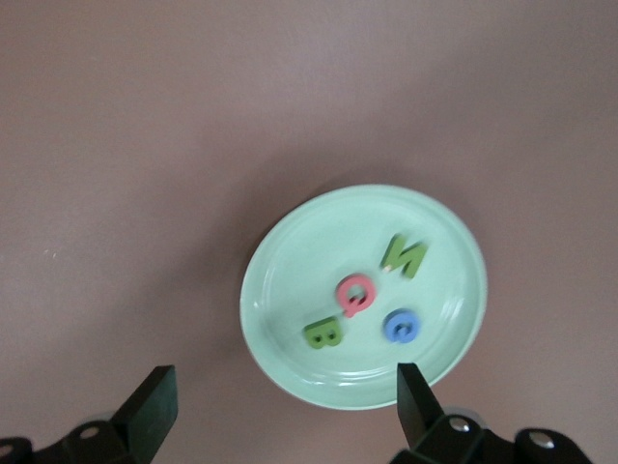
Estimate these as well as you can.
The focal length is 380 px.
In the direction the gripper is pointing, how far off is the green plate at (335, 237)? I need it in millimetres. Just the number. 147
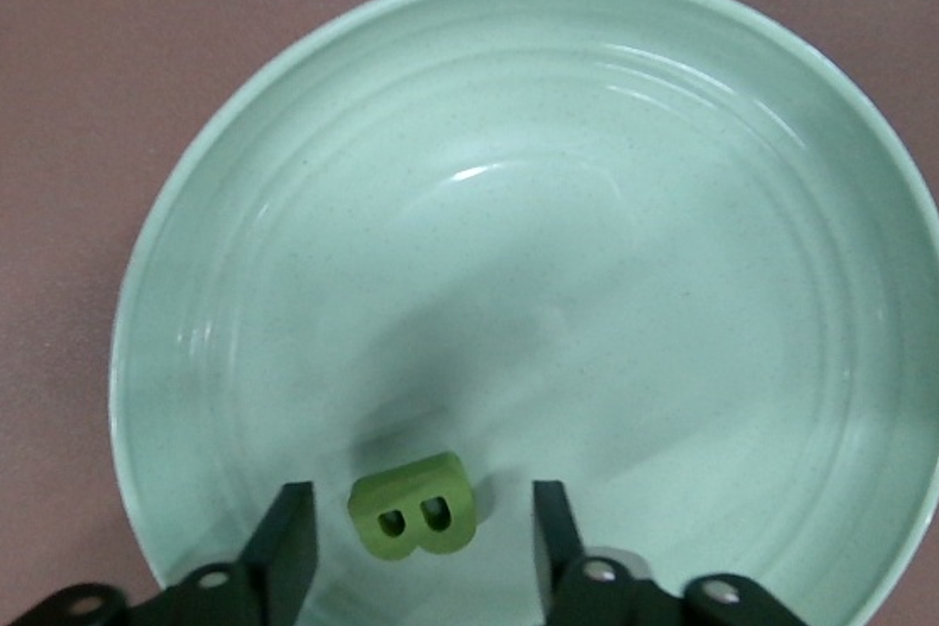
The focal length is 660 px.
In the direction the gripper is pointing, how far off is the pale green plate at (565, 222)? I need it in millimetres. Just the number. 11
